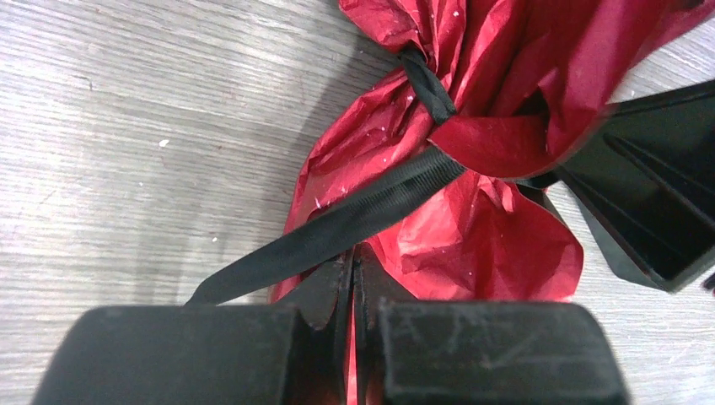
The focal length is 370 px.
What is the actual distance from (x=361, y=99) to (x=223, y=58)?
0.06 metres

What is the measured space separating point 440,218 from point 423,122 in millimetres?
54

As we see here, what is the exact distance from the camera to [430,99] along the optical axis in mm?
142

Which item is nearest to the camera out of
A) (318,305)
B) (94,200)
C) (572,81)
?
(318,305)

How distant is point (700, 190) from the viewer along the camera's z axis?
108 mm

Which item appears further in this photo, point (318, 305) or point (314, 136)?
point (314, 136)

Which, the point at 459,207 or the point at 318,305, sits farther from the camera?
the point at 459,207

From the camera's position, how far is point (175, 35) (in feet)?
0.43

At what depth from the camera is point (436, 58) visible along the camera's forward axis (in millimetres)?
144

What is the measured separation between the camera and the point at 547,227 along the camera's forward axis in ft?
0.56

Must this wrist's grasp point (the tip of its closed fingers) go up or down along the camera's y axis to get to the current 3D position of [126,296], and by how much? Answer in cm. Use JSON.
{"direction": "down", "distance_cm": 2.1}

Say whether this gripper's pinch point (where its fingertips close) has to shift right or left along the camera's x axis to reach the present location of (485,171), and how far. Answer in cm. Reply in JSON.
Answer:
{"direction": "right", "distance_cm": 4.4}

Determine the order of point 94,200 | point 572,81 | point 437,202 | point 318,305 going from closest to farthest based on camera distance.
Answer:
point 318,305, point 572,81, point 94,200, point 437,202

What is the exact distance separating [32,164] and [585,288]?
1.081 feet

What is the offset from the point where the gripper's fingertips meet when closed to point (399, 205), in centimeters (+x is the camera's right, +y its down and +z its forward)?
(1.8, -1.8, -1.6)

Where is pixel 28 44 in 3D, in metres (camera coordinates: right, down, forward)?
(-0.106, -0.052, 0.117)

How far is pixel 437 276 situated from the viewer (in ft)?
0.60

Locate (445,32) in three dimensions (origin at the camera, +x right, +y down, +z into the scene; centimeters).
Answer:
(3.5, -6.8, 14.4)

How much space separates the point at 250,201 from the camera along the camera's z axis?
160mm

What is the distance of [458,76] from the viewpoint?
147mm

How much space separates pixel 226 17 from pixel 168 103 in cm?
3.9

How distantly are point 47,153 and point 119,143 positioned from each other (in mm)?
23

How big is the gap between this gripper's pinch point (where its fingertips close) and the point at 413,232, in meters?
0.04

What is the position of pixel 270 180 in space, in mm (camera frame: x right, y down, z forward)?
(-38, -11, 160)

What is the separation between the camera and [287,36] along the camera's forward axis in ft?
0.47

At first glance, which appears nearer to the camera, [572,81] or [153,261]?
[572,81]
